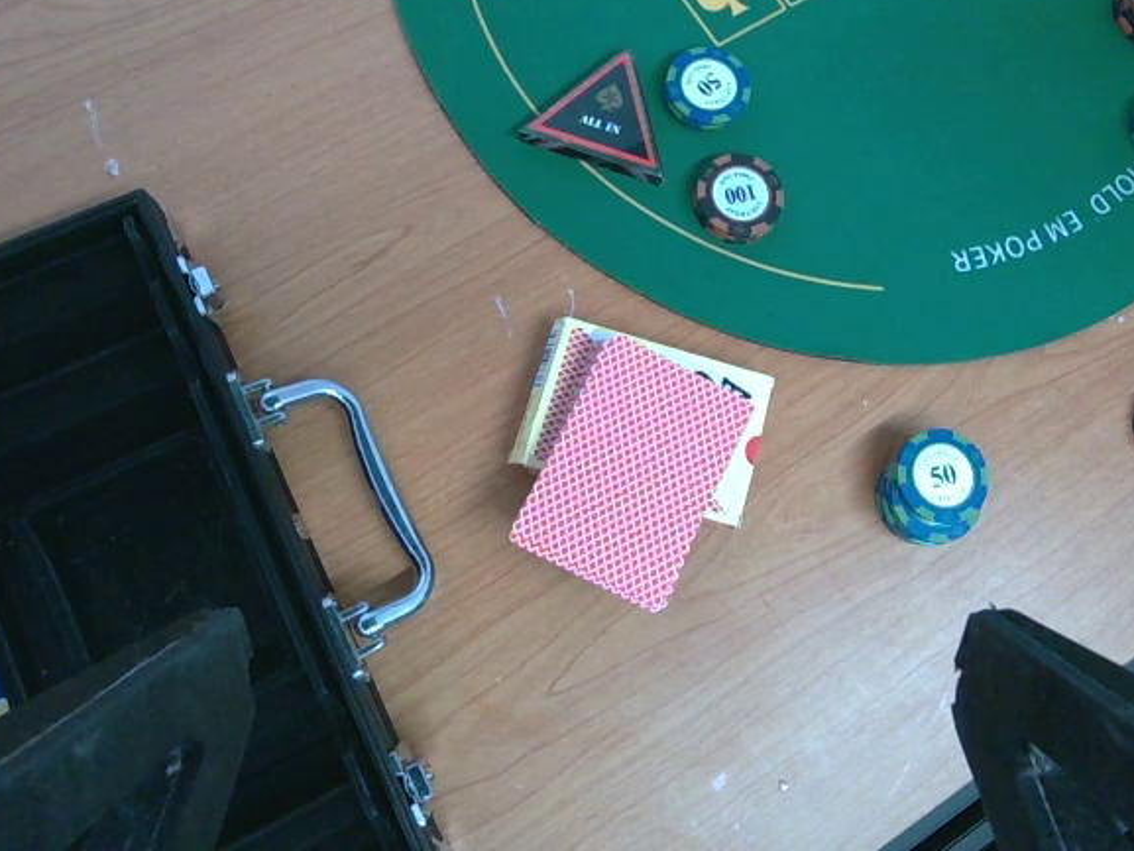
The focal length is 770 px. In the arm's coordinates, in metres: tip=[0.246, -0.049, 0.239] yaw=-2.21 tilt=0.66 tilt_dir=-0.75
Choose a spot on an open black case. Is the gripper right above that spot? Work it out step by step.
Open black case: pixel (97, 498)
Where the gripper would land: (555, 585)
Error right in the image ~ -0.181 m
Error up in the image ~ 0.032 m
Image right, in the arm's axes = (cos(yaw), sin(yaw)) = (cos(-2.21), sin(-2.21)) = (-0.597, -0.803)
Image up, in the arm's axes = (-sin(yaw), cos(yaw)) = (0.803, -0.597)
Move = error right * image right + error up * image up = -0.181 * (-0.597, -0.803) + 0.032 * (0.803, -0.597) = (0.134, 0.126) m
New position = tip + move = (0.246, -0.049) + (0.134, 0.126) = (0.380, 0.077) m
Distance to move = sqrt(0.134**2 + 0.126**2) = 0.184 m
Lined up (within 0.02 m)? 0.184 >= 0.02, so no
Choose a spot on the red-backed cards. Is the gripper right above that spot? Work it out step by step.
Red-backed cards: pixel (635, 462)
Where the gripper would land: (555, 585)
Error right in the image ~ 0.029 m
Error up in the image ~ 0.048 m
Image right, in the arm's axes = (cos(yaw), sin(yaw)) = (cos(-2.21), sin(-2.21)) = (-0.597, -0.803)
Image up, in the arm's axes = (-sin(yaw), cos(yaw)) = (0.803, -0.597)
Move = error right * image right + error up * image up = 0.029 * (-0.597, -0.803) + 0.048 * (0.803, -0.597) = (0.021, -0.052) m
New position = tip + move = (0.246, -0.049) + (0.021, -0.052) = (0.267, -0.101) m
Distance to move = sqrt(0.021**2 + (-0.052)**2) = 0.056 m
Lined up (within 0.02 m)? 0.056 >= 0.02, so no
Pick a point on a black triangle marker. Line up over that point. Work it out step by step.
Black triangle marker: pixel (600, 111)
Where the gripper would land: (555, 585)
Error right in the image ~ 0.016 m
Error up in the image ~ 0.210 m
Image right, in the arm's axes = (cos(yaw), sin(yaw)) = (cos(-2.21), sin(-2.21)) = (-0.597, -0.803)
Image up, in the arm's axes = (-sin(yaw), cos(yaw)) = (0.803, -0.597)
Move = error right * image right + error up * image up = 0.016 * (-0.597, -0.803) + 0.210 * (0.803, -0.597) = (0.159, -0.138) m
New position = tip + move = (0.246, -0.049) + (0.159, -0.138) = (0.405, -0.187) m
Distance to move = sqrt(0.159**2 + (-0.138)**2) = 0.211 m
Lined up before the move (within 0.02 m)? 0.211 >= 0.02, so no
